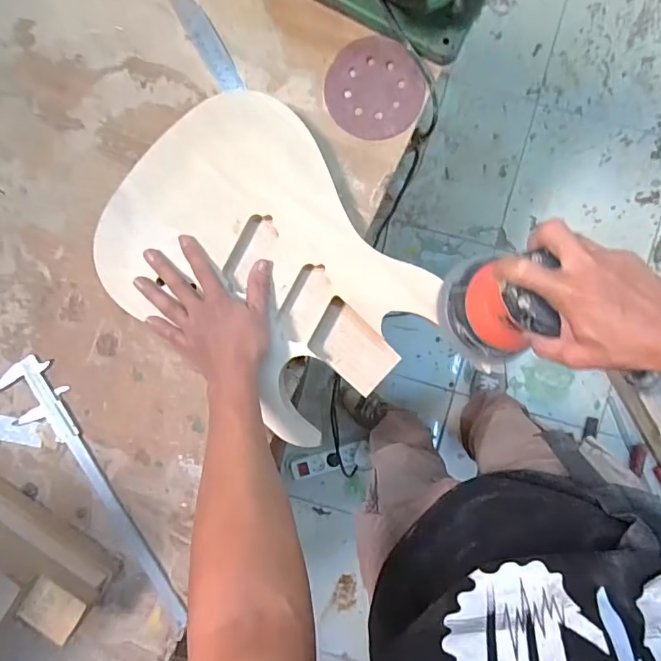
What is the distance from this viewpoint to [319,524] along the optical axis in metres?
1.28

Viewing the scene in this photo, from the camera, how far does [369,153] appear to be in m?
0.58

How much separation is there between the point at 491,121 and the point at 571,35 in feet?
0.94

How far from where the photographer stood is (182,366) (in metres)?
0.59

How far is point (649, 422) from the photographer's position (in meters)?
1.23

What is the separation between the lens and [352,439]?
48.70 inches

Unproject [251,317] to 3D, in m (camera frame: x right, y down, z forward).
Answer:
(-0.083, -0.013, 0.500)

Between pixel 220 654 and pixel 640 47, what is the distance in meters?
1.55

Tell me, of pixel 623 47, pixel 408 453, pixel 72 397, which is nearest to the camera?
pixel 72 397

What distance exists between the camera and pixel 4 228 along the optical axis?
0.60 m

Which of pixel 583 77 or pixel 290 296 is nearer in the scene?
pixel 290 296

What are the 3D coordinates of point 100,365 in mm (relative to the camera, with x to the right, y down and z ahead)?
(-290, 45, 600)

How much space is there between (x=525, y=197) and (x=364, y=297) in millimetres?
912

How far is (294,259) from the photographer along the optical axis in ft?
1.77

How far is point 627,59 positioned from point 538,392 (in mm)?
878

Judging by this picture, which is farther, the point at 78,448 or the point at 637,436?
the point at 637,436

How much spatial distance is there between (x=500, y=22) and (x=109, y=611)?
58.99 inches

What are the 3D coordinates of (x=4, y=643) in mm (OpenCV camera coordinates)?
(-410, 394, 593)

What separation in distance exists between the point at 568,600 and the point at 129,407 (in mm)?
515

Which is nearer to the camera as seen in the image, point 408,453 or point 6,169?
point 6,169

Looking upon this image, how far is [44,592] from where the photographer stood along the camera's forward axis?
0.51 metres

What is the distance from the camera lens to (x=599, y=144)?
48.45 inches

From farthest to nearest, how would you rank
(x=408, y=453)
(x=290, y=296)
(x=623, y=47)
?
1. (x=623, y=47)
2. (x=408, y=453)
3. (x=290, y=296)
